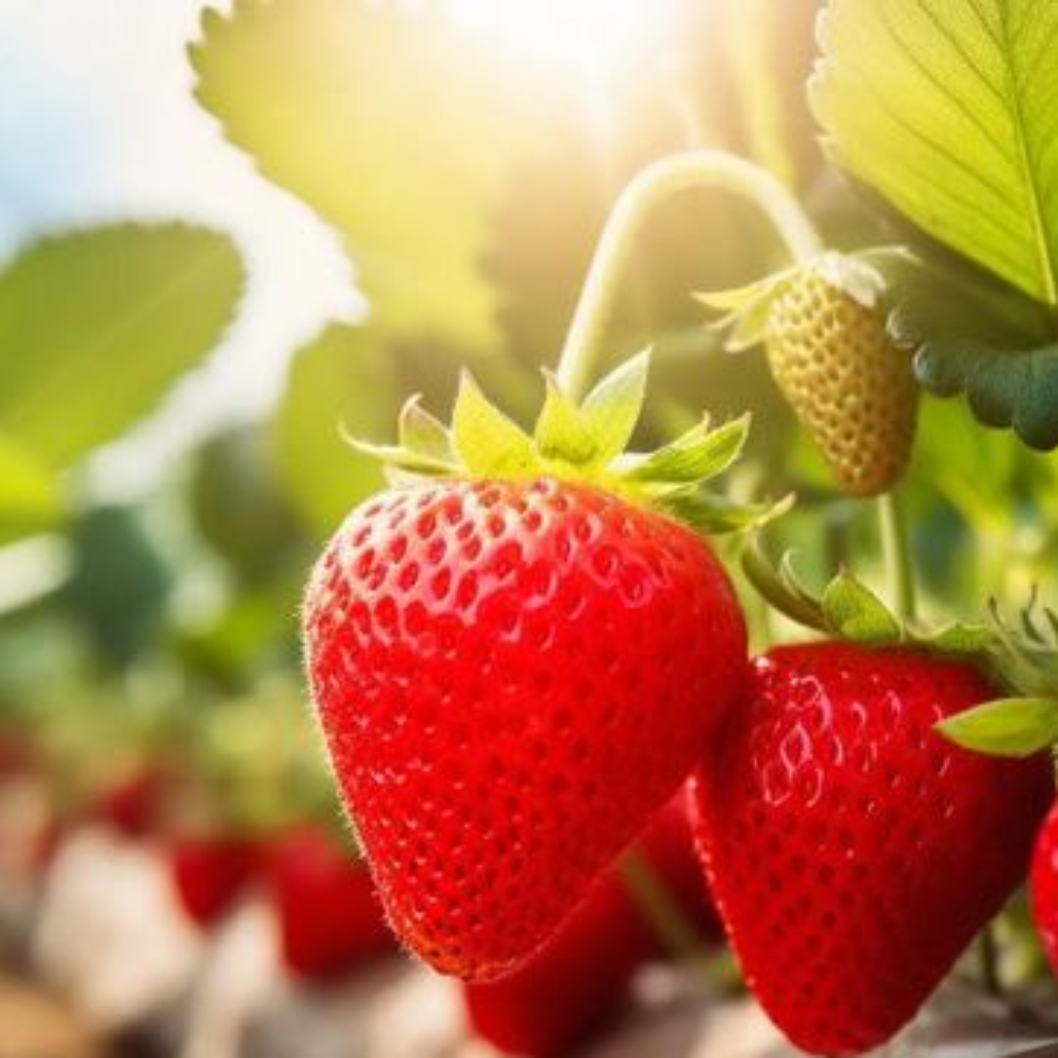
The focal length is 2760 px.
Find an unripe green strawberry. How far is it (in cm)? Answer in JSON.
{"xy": [843, 381], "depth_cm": 23.8}
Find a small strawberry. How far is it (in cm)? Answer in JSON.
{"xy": [521, 664], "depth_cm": 23.8}
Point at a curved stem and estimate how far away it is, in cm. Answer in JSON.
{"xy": [632, 223], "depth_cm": 25.1}
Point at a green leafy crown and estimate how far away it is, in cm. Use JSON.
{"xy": [580, 451], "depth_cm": 24.8}
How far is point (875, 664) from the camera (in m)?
0.246
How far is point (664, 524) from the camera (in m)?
0.248
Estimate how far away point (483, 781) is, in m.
0.239
